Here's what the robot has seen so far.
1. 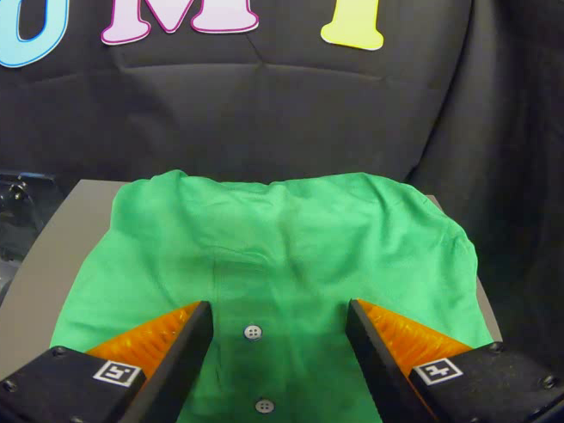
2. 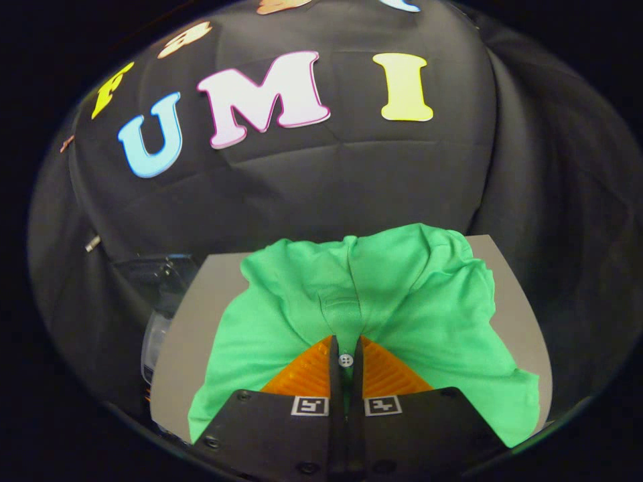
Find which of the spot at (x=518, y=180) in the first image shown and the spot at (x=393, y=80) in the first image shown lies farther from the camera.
I'd go with the spot at (x=393, y=80) in the first image shown.
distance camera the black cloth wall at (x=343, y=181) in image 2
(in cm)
Depth: 65.6 centimeters.
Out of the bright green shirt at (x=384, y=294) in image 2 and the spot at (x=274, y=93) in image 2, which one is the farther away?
My answer is the spot at (x=274, y=93) in image 2.
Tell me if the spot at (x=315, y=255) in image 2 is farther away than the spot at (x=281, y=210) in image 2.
No
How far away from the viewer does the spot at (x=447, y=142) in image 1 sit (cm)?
Around 67.5 centimeters.
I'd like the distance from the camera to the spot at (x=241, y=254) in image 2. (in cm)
Estimated at 29.0 centimeters.
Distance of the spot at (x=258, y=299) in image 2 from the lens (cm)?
It's about 18.2 centimeters away.
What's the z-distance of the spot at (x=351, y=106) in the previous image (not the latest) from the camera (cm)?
The camera is 65.6 centimeters from the spot at (x=351, y=106) in the previous image (not the latest).
